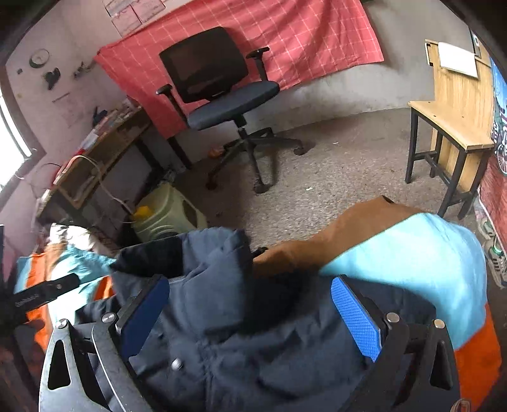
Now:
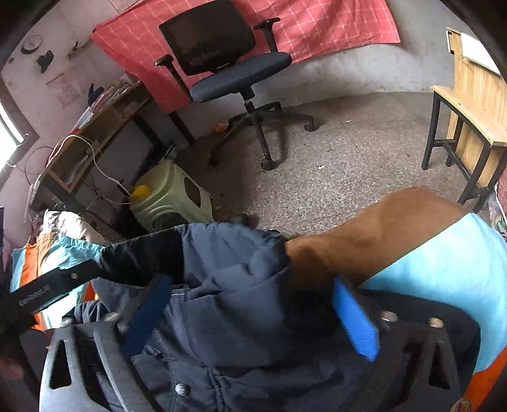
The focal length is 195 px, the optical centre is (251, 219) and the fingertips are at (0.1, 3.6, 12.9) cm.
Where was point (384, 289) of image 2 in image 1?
[332, 275]
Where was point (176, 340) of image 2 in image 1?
[176, 318]
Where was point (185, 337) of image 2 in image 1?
[183, 313]
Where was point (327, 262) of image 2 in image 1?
[293, 260]
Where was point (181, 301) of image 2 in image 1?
[180, 284]
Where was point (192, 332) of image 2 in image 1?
[188, 305]
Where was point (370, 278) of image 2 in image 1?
[321, 268]
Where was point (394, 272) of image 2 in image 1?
[341, 262]
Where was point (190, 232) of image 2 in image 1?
[188, 237]
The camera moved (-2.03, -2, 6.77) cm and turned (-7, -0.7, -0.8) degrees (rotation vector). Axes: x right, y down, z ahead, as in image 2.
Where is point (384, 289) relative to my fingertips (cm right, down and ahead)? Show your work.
Match in image 1: (332, 275)
Lens distortion: too large to triangulate
Estimated depth ≈ 12.4 cm
Right of the camera ≈ 10.9 cm
Down from the camera ≈ 5.7 cm
From the fingertips = (right, down, depth) - fingertips = (10.9, 5.7, 12.4) - (0.1, 3.6, 12.9) = (10.8, 2.1, -0.5) cm
Between the fingers? no
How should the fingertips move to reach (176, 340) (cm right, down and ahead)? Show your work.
Match in image 1: (176, 318)
Lens distortion: too large to triangulate
Estimated depth ≈ 14.9 cm
Right of the camera ≈ -7.0 cm
Down from the camera ≈ 11.5 cm
From the fingertips = (right, down, depth) - fingertips = (-7.0, 11.5, 14.9) - (0.1, 3.6, 12.9) = (-7.1, 7.9, 2.0) cm
Between the fingers? no
